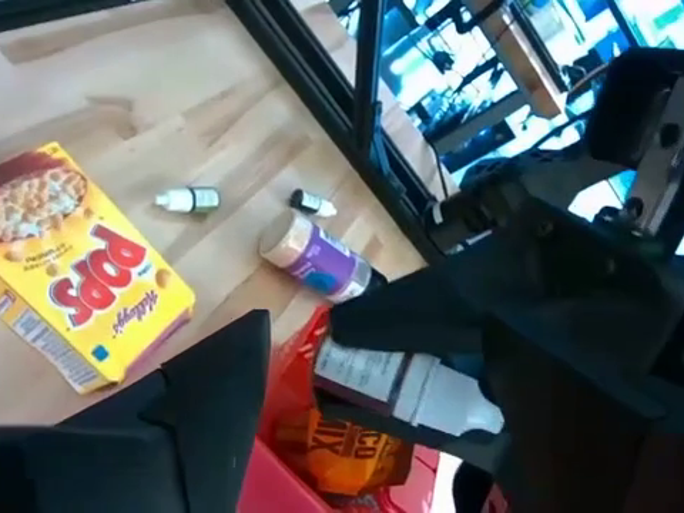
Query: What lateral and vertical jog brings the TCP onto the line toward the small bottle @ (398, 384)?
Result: 0.1 inches right, 0.6 inches down
